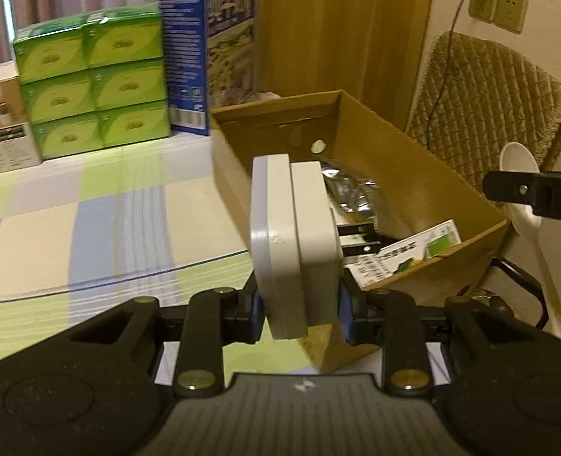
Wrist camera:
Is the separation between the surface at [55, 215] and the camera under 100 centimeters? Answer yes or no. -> Yes
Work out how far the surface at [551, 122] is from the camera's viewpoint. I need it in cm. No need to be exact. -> 56
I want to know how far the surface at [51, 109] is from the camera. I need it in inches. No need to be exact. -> 21
